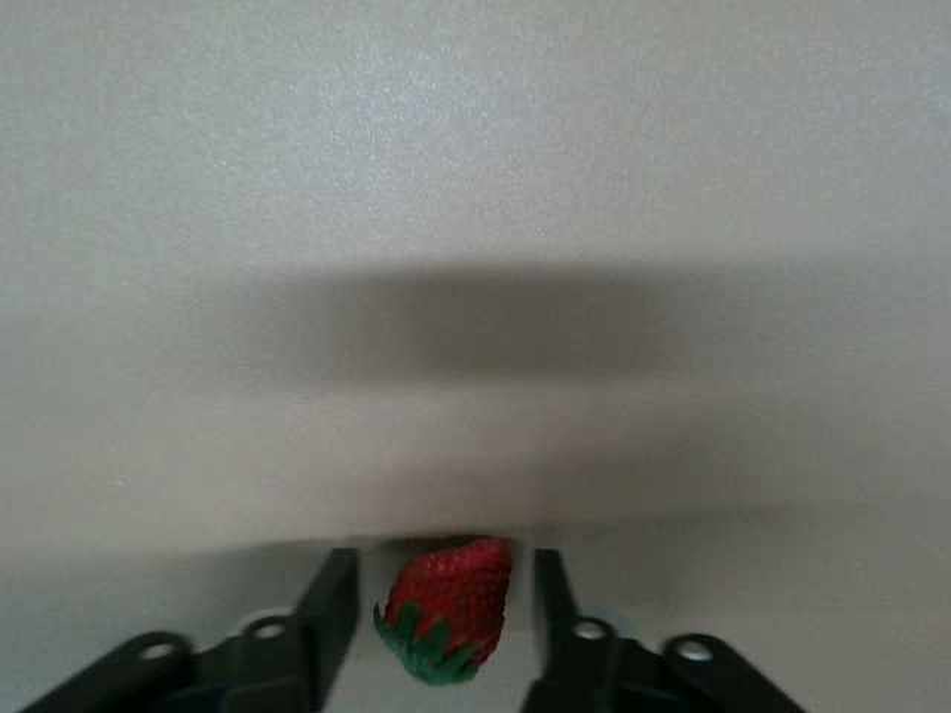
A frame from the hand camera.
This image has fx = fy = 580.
<question>Do you know how wide the red strawberry at (443, 617) is (millimetres)? Roughly is fine. Don't use digits.</question>
<answer>twenty-nine millimetres</answer>
